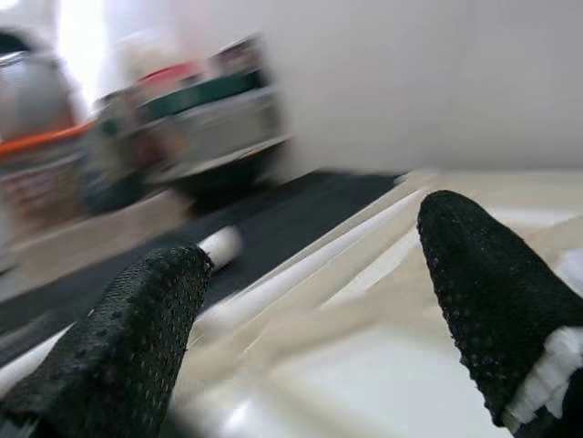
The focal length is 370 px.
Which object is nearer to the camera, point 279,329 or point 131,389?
point 131,389

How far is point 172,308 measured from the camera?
0.079 metres

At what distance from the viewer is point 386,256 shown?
44.0cm

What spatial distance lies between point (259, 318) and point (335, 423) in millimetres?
131

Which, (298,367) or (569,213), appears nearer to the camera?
(298,367)

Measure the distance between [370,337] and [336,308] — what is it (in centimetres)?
4.5

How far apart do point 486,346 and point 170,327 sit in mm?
62

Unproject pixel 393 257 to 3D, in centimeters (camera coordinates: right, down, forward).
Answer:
(11.5, 4.6, 43.2)

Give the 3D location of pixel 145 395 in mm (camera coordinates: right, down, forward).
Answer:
(-27, 32, 67)

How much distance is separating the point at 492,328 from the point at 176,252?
0.068 metres

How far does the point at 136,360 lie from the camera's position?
0.064m

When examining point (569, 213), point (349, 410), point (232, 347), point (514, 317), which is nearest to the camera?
point (514, 317)

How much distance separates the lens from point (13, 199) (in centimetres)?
107.8

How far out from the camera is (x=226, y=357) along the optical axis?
1.077 ft

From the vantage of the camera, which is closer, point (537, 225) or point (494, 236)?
point (494, 236)

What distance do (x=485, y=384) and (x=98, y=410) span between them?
6.7 centimetres

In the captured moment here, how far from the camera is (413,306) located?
1.113 ft

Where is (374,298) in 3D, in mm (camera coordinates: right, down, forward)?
(78, 79, 362)

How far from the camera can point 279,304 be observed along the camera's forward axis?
1.213 feet

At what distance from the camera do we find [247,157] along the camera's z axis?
97.1cm

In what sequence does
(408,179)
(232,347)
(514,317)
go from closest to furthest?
1. (514,317)
2. (232,347)
3. (408,179)

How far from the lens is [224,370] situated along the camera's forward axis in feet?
1.036
